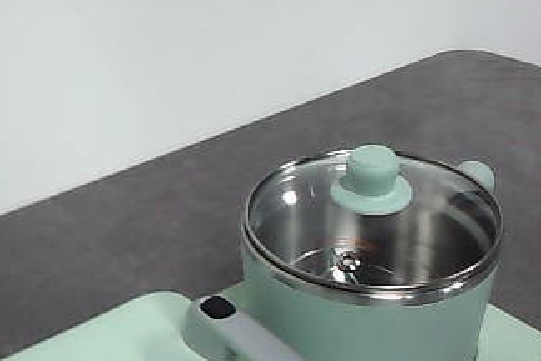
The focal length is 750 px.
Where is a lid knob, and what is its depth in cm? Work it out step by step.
Location: (373, 188)
Edge pixels: (340, 179), (403, 179)
Size in pixels = 403 - 340 = 63 px
Actual size ≈ 3.7 cm
Depth = focal length * actual size / size in pixels = 750 * 3.7 / 63 = 44.0 cm
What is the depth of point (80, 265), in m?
0.708
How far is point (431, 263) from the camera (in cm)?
45.1
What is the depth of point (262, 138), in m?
0.911
